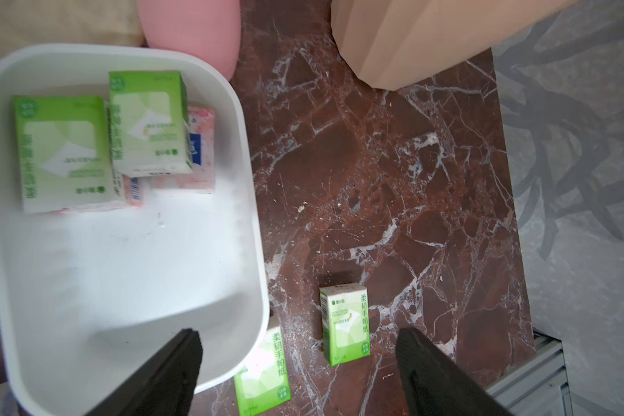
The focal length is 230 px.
(1) How far to go forward till I'm level with the green packet near (61, 125)? Measure in cm.
Solution: The green packet near (61, 125): 10.4 cm.
(2) Fingertips to the box near (344, 303): how far? Measure in cm.
Solution: Something like 18.2 cm.
(3) Up or down, in the image from the gripper's camera, to point the fingers at the green packet near (61, 125)?
Solution: Up, toward the green packet near (61, 125).
(4) How far does the green packet near (61, 125) sit to either side of the jaws? Measure in cm.
Solution: Roughly 16.1 cm left for the green packet near (61, 125).
